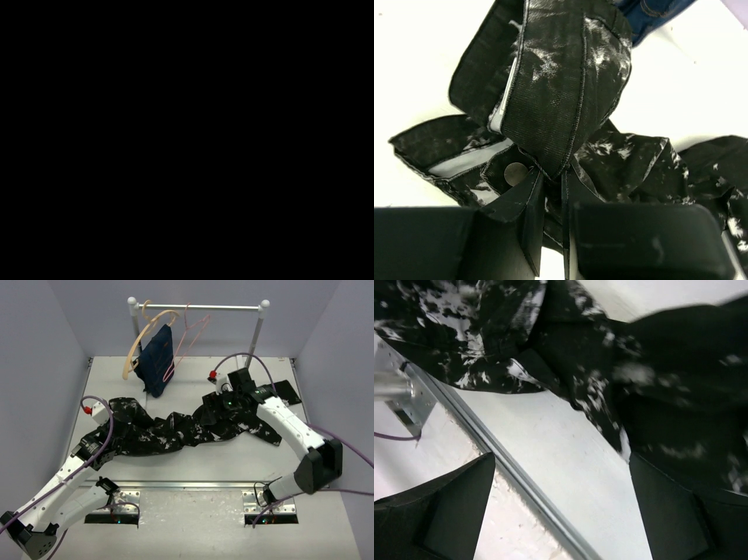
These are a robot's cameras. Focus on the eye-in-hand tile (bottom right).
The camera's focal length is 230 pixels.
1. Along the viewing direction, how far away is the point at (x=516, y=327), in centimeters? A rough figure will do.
I'd estimate 28 cm.
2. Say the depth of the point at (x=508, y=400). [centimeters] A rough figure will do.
I'd say 39 cm.
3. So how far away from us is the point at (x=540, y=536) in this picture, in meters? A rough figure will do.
The camera is 0.40 m from the point at (x=540, y=536).
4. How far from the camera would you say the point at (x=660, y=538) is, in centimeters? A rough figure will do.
That's 10 cm.
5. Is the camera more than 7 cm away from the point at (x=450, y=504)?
yes
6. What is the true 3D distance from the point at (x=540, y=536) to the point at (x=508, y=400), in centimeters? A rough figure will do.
About 24 cm.
